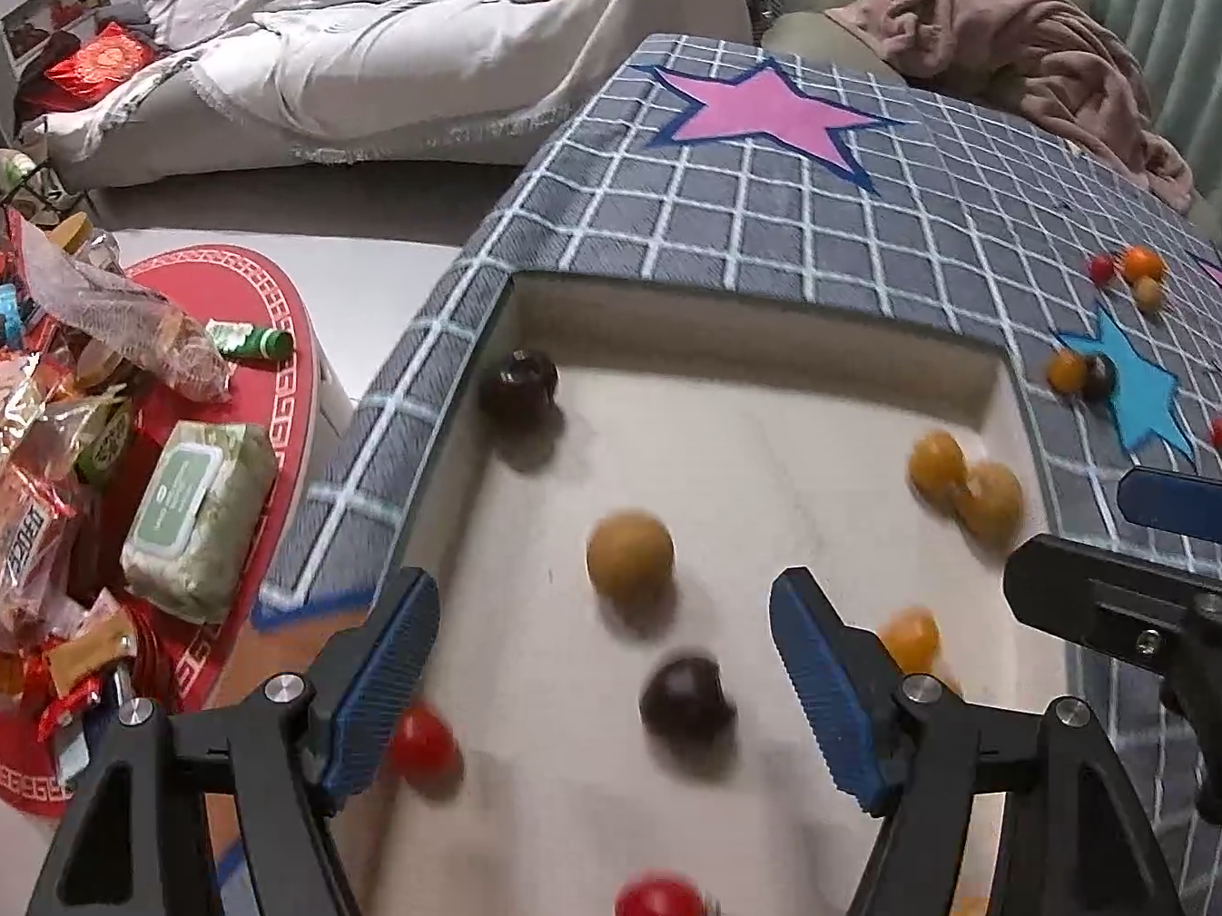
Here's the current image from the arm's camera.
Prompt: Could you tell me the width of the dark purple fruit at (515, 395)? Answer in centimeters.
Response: 3.0 cm

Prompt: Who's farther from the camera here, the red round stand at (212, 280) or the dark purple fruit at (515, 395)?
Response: the red round stand

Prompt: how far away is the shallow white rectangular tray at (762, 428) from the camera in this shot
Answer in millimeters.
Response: 205 mm

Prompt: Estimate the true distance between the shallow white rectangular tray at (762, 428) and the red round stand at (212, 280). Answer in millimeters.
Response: 705 mm

